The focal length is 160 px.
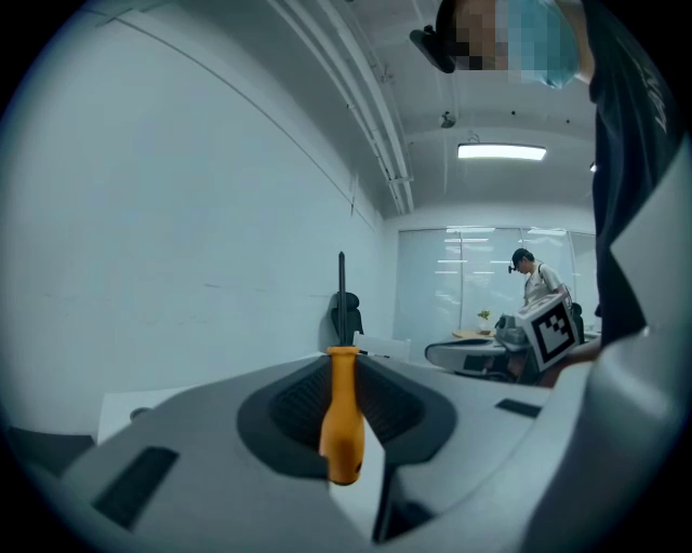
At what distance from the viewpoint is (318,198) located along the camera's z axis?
124.3 cm

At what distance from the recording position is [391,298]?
2629 mm

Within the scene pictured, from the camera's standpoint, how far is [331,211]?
141.3cm

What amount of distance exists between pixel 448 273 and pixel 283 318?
8.149ft

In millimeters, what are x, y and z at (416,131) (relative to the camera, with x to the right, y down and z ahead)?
(977, -2020, 1719)

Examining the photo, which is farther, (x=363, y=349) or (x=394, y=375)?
(x=363, y=349)

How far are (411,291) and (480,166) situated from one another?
256.5cm

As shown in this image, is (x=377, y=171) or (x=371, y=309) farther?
(x=377, y=171)

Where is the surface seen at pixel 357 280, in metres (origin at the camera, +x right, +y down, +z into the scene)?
(0.124, 0.049, 1.855)

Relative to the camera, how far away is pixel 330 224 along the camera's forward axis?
1.402m

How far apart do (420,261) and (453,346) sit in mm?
2657

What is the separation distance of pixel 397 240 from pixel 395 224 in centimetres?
31.4

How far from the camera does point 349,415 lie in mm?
92

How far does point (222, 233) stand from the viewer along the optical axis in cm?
62.8

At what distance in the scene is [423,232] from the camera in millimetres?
2604

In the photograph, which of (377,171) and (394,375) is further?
(377,171)

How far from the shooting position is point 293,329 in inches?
40.09
